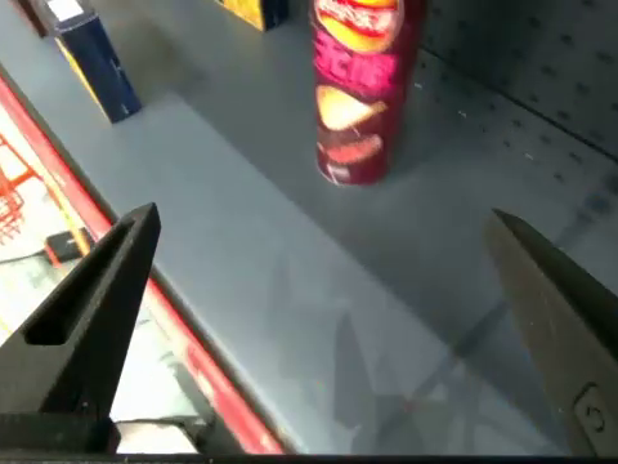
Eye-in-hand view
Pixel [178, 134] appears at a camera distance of 41.4 centimetres.
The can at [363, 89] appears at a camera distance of 27.9 centimetres.
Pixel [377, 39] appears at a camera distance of 24.6 centimetres.
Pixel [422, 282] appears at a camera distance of 33.5 centimetres.
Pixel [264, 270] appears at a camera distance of 34.0 centimetres.
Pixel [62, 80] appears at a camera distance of 46.4 centimetres.
